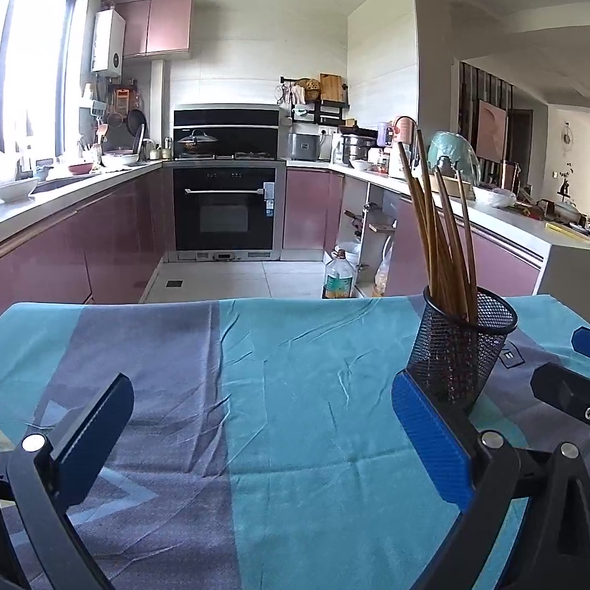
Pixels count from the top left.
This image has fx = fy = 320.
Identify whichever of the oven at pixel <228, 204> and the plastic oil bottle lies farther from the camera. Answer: The oven.
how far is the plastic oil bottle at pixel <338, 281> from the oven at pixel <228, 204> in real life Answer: 95 centimetres.
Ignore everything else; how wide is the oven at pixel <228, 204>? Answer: 77 centimetres.
